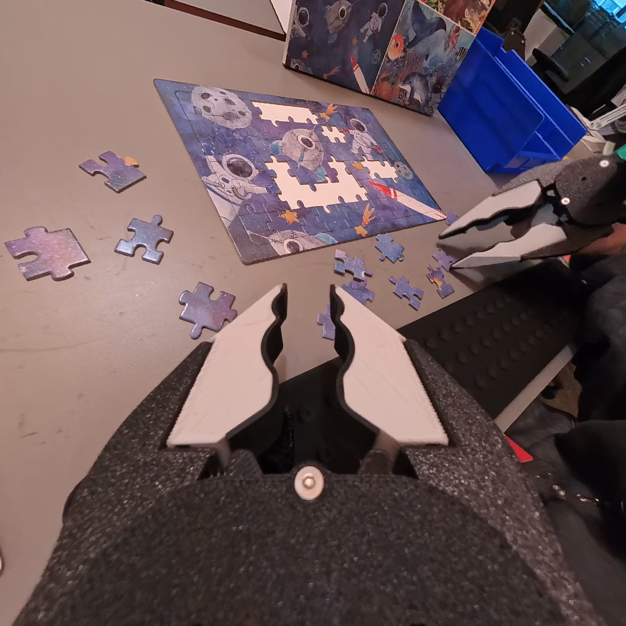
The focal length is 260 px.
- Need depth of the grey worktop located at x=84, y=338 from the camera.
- approximately 148 mm
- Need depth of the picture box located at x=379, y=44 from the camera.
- approximately 382 mm
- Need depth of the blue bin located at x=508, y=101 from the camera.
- approximately 427 mm
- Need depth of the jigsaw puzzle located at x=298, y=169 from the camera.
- approximately 280 mm
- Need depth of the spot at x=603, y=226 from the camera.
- approximately 246 mm
